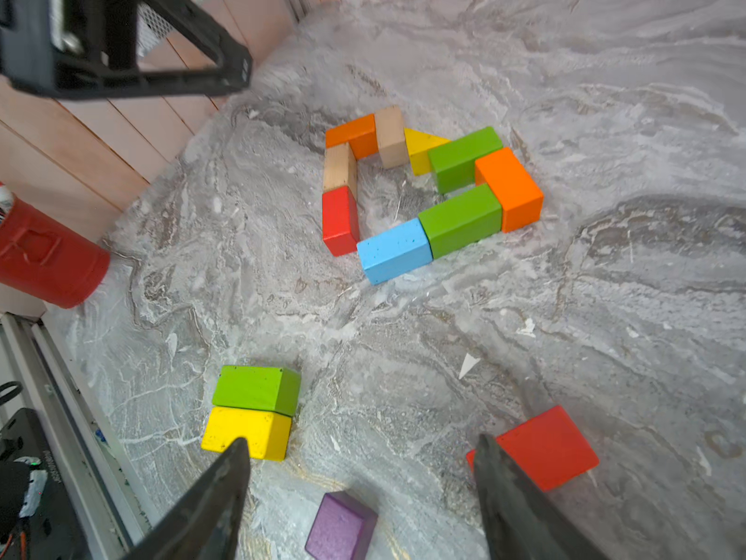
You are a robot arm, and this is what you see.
| the purple cube at (340, 535) distance from viewpoint | 0.178m |
| closest to lens, the light-blue brick at (393, 251) or the red slab at (545, 444) | the red slab |
| gripper opening for the light-blue brick at (393, 251) | 0.037m |
| the light-blue brick at (393, 251) real-world length | 0.057m |
| d(the purple cube at (340, 535), the light-blue brick at (393, 251)) | 0.180m |
